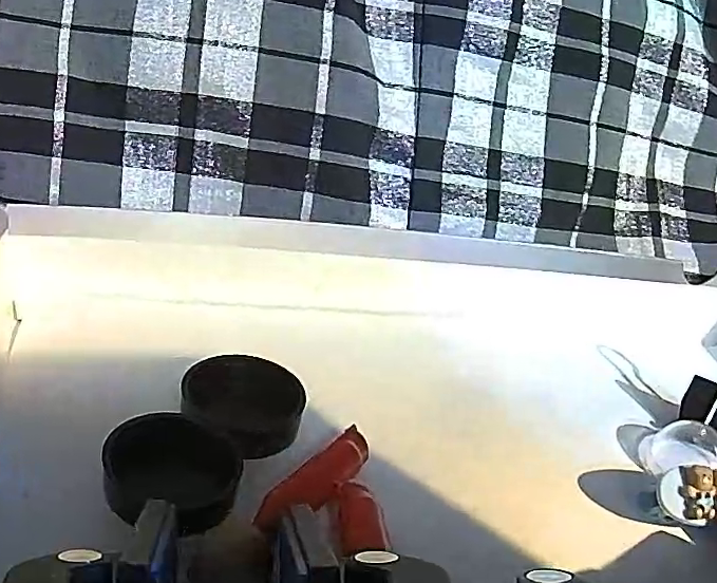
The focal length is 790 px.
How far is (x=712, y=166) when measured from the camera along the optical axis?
0.338 meters

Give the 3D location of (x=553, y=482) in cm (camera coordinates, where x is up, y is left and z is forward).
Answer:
(-5.3, -5.7, 21.6)

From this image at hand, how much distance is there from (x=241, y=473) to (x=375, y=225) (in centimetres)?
12.4

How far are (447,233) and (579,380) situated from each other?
0.236 feet

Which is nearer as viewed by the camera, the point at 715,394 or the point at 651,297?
the point at 715,394

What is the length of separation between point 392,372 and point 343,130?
0.083m

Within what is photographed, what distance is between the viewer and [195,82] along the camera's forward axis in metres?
0.247

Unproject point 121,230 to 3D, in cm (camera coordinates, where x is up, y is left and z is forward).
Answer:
(2.0, 7.4, 24.1)

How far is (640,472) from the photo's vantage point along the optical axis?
226mm

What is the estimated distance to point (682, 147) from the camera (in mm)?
331

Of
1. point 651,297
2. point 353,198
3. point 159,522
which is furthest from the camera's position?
point 651,297

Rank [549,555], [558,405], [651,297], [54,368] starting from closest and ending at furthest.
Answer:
[549,555] → [54,368] → [558,405] → [651,297]

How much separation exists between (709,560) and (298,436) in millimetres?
123

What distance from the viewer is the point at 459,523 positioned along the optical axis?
195mm

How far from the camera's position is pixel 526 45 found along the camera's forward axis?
29.2cm

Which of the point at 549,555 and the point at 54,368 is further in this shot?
the point at 54,368

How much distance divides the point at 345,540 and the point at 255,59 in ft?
0.509

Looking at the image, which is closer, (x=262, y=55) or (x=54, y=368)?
(x=54, y=368)

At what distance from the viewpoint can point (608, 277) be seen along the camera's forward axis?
296 mm

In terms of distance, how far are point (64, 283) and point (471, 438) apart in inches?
5.25

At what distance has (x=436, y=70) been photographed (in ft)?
0.925

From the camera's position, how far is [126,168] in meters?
0.251

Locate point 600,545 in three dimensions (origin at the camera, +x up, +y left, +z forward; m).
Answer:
(-0.066, -0.066, 0.197)
